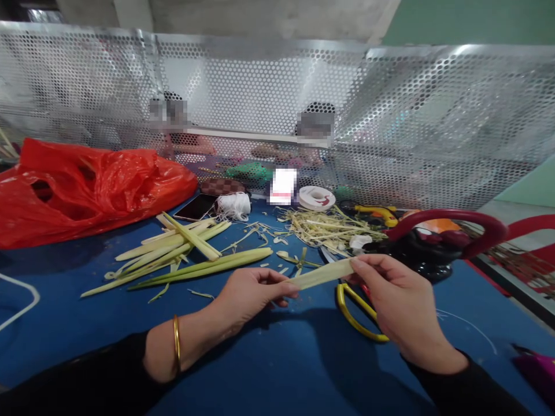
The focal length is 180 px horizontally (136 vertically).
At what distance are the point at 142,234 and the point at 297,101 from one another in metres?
0.580

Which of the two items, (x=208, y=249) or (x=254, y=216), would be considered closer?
(x=208, y=249)

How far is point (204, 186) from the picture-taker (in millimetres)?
559

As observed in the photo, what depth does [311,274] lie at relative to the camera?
266 mm

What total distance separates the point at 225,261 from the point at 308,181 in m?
0.437

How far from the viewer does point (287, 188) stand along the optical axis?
0.593 meters

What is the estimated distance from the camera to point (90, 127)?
1.578ft

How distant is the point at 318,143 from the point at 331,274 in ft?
1.483

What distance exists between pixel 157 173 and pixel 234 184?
0.227 metres

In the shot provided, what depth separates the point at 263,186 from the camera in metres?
0.654

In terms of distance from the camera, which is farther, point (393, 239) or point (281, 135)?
point (281, 135)

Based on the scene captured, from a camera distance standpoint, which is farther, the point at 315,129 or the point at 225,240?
the point at 315,129

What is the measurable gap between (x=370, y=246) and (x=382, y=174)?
1.028 feet

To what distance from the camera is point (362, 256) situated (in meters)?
0.270

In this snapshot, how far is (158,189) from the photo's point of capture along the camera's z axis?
38.6 cm

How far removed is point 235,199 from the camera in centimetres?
46.7

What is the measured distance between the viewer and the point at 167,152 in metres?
0.533

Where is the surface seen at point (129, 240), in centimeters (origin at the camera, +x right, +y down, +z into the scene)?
(-32.2, 9.4, 34.3)

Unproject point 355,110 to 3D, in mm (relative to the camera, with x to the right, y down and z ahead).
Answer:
(185, -316, 473)

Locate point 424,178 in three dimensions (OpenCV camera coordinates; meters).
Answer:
(0.398, -0.107, 0.570)

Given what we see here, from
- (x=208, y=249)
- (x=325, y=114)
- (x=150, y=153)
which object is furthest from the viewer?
(x=325, y=114)

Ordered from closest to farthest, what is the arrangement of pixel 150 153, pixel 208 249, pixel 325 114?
1. pixel 208 249
2. pixel 150 153
3. pixel 325 114

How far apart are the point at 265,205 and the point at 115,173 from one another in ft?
1.320
